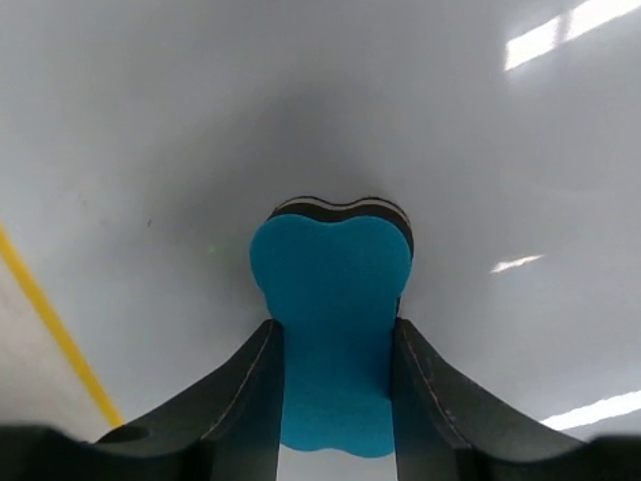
Q1. If you measured from the camera, would the eraser @ (330,309) or the spot at pixel (30,393) be closer?
A1. eraser @ (330,309)

Q2. What is the depth value of the board @ (451,102)? I need it in m. Leave out the unit.
A2. 0.140

Q3. The spot at pixel (159,247) is it farther from camera than the spot at pixel (501,8)?
A3. Yes

Q4. Tell me if the spot at pixel (501,99) is nearer to the camera than 0.2 metres.
A4. Yes

